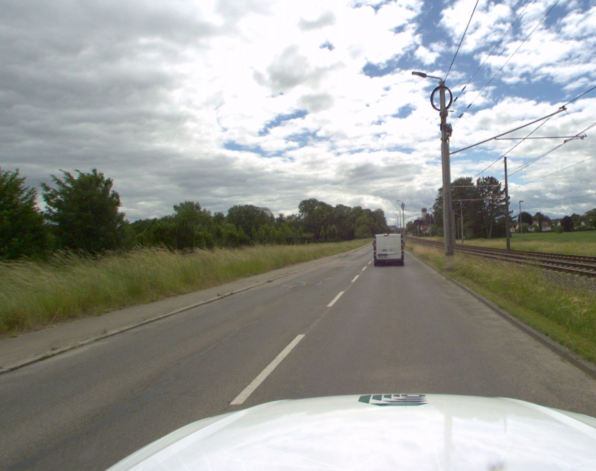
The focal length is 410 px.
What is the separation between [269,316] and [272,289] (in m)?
5.61

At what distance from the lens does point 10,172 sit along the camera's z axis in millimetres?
18585

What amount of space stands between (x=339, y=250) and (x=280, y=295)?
45019 mm

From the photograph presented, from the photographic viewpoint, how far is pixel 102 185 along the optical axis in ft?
65.8

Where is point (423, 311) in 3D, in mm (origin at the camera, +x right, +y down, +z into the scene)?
(2771, 1636, 8578)

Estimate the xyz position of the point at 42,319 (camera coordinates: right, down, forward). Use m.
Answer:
(-5.03, 1.71, 9.78)

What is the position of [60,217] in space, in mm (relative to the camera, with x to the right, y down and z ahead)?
(-9183, -708, 19091)

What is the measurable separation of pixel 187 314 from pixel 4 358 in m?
3.92

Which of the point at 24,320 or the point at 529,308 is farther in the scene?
the point at 24,320

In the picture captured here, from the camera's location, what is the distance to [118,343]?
25.3ft

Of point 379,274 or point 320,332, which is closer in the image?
point 320,332

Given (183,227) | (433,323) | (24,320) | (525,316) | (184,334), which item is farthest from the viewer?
(183,227)

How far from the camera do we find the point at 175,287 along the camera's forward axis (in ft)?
47.9

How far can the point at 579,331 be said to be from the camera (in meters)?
5.25

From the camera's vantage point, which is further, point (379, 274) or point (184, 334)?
point (379, 274)

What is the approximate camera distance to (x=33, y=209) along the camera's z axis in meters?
18.7

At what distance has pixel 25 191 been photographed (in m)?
18.9

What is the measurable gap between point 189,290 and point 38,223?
7.96 metres

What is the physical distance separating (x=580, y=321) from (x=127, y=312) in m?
10.2

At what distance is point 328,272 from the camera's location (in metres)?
22.4

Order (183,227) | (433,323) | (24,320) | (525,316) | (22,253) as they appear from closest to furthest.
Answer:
1. (525,316)
2. (433,323)
3. (24,320)
4. (22,253)
5. (183,227)

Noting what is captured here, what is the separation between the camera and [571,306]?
594cm

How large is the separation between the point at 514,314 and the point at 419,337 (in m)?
2.12
